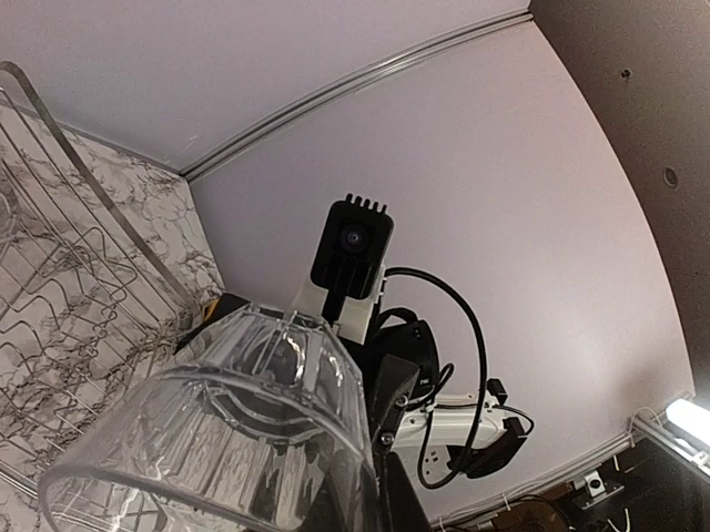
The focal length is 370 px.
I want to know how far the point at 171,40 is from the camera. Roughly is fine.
17 in

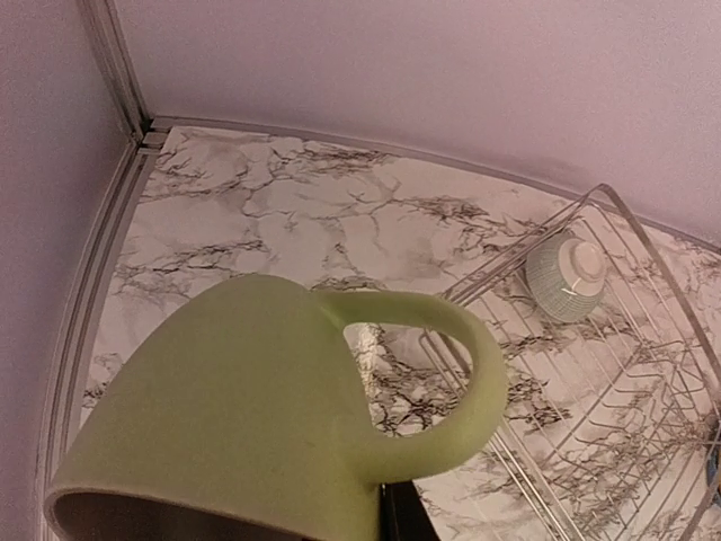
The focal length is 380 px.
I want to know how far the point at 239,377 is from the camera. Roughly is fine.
3 in

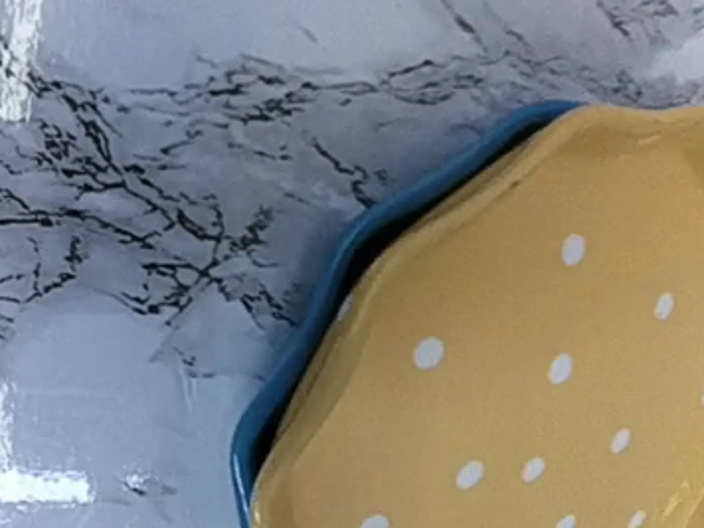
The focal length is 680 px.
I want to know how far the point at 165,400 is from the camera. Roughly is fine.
6 in

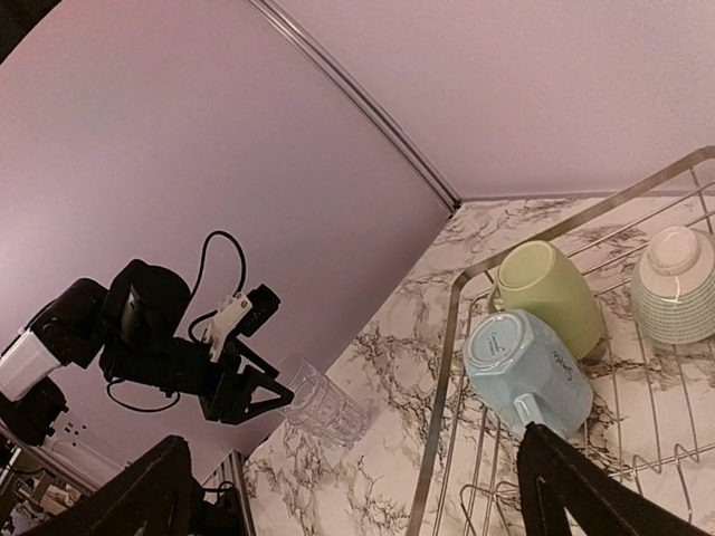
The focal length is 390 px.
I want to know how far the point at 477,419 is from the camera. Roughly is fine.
15 in

